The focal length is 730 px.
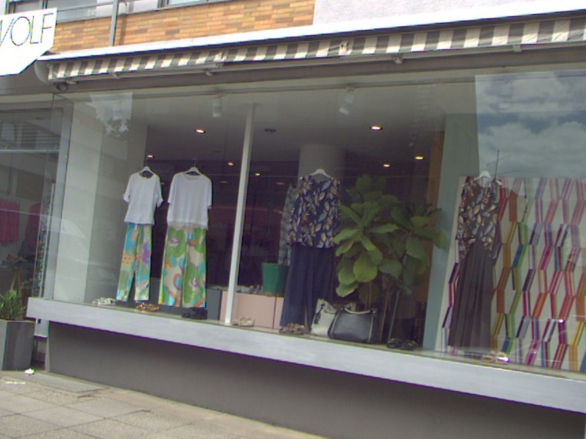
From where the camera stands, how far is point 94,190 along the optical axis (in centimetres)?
809

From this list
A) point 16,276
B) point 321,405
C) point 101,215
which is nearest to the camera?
point 321,405

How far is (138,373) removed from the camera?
7.14 meters

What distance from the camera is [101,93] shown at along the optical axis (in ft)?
26.2

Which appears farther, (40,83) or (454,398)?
(40,83)

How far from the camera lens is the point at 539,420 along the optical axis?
541 cm

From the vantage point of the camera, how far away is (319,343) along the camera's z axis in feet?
20.3

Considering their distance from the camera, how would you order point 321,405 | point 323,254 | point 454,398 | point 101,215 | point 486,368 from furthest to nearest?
point 101,215 > point 323,254 > point 321,405 > point 454,398 > point 486,368

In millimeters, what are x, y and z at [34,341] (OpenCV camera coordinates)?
(-2839, 1280, 7671)

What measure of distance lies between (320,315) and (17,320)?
3431 mm

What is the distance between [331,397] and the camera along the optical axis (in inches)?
243

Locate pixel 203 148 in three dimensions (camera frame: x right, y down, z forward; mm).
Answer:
(-1236, -927, 9975)

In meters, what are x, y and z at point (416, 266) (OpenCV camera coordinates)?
(1.14, 0.43, 6.93)

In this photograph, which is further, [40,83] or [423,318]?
[423,318]

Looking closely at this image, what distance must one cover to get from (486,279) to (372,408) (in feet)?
4.53

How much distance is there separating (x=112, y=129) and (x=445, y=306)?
4.20 meters

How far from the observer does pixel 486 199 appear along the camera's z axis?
20.4 feet

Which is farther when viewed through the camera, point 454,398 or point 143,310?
point 143,310

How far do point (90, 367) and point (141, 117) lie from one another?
2825mm

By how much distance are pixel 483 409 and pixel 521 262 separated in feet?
4.81

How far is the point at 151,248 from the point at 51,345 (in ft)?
5.00

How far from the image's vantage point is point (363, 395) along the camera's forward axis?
602 cm

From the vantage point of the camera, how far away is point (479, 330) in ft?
19.8
